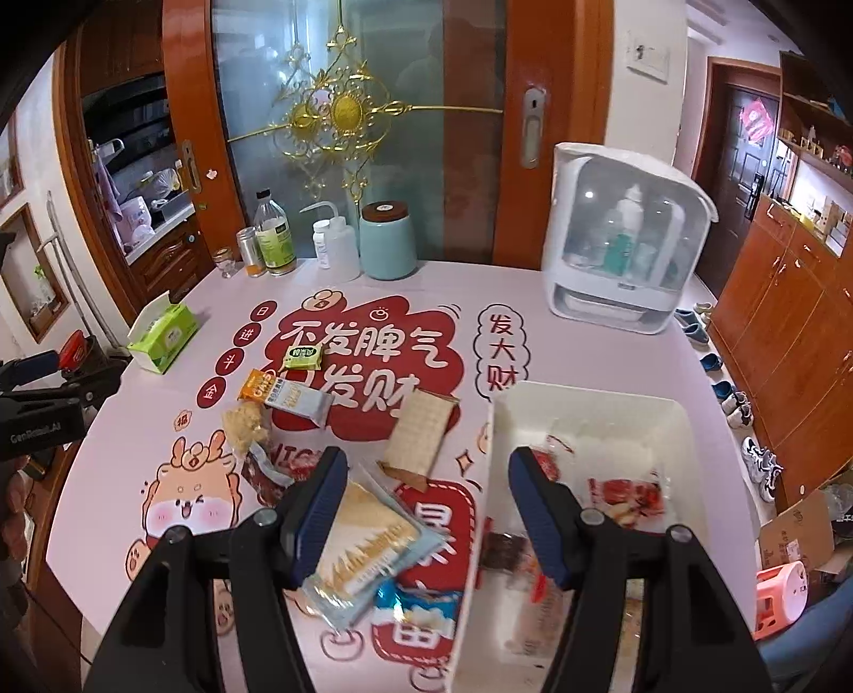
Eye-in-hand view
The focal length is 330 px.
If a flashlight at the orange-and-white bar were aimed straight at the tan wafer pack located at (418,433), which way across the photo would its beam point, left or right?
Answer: right
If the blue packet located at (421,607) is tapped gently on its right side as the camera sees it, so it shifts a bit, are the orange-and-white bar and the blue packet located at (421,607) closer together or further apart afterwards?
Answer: closer together
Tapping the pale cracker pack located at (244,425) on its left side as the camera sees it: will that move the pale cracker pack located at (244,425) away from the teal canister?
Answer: no
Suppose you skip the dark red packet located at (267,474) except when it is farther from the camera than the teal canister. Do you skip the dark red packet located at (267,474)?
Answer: yes
